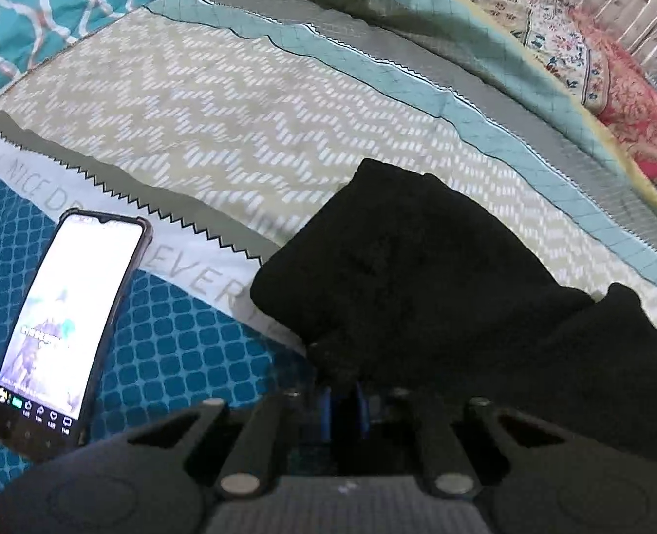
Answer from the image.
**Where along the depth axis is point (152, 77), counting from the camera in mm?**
300 mm, roughly.

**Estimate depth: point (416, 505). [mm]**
51 mm from the camera.

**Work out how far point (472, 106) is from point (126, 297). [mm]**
About 450 mm, straight-line.

